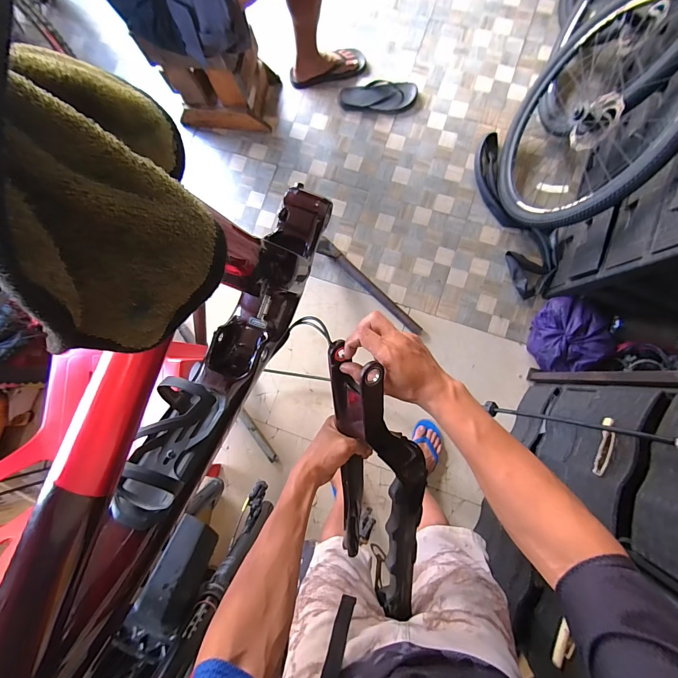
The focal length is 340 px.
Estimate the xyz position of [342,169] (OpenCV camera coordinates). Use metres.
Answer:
(0.016, -0.693, 1.389)

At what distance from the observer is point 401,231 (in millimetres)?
1339

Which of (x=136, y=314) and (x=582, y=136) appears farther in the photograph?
(x=582, y=136)

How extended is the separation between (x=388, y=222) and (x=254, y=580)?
124.1 centimetres

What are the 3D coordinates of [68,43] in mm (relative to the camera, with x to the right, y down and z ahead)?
(-1174, -1286, 1480)

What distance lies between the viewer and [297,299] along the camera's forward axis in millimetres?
541

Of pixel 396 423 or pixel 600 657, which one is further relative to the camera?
pixel 396 423

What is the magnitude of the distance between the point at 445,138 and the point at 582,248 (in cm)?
68.0

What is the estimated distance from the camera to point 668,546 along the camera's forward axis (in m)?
0.530

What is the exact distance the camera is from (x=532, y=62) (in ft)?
4.452

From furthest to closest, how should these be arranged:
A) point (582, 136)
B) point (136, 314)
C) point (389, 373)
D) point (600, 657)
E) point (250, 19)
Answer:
point (250, 19), point (582, 136), point (389, 373), point (600, 657), point (136, 314)

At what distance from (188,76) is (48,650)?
1.605 meters

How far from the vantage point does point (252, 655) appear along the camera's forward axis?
0.342 meters

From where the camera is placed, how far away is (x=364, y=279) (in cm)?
131.5

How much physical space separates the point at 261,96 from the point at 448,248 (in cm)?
98.9

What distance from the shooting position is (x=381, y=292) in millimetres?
1299

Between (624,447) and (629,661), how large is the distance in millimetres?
570

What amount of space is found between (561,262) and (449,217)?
1.416ft

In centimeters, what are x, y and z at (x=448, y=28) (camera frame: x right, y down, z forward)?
(45.1, -128.1, 140.4)

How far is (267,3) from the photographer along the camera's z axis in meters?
1.217

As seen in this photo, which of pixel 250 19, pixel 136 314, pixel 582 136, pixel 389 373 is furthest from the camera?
pixel 250 19

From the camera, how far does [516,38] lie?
138.1 cm
